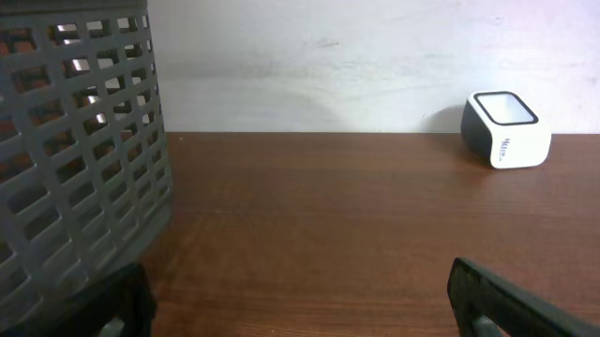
[INFO] the spot at (522, 239)/the spot at (202, 141) closer to camera: the spot at (522, 239)
[INFO] the pale wall at pixel (375, 56) distance from viewpoint: 55.4 centimeters
[INFO] the spot at (376, 28) range from camera: 53.1 centimeters
[INFO] line length the pale wall at pixel (375, 56) to the spot at (322, 31): 10.7 centimeters
[INFO] depth to the spot at (322, 31): 54.7 centimeters
[INFO] the spot at (522, 239) to the spot at (376, 28) straight line: 39.6 centimeters
[INFO] estimated 3D distance, the spot at (303, 49) to the spot at (252, 220): 34.3 centimeters
